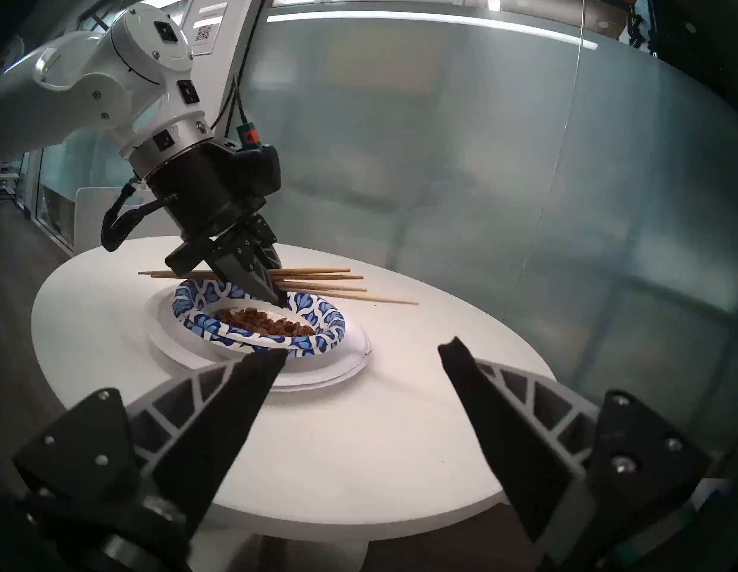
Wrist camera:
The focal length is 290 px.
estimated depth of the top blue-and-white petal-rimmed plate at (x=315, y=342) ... 0.261 m
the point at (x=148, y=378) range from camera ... 0.229 m
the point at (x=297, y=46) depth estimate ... 1.057 m
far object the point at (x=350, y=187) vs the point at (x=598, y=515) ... the point at (x=350, y=187)
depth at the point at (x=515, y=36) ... 0.792 m
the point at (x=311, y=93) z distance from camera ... 1.072 m
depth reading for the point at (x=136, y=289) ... 0.369 m
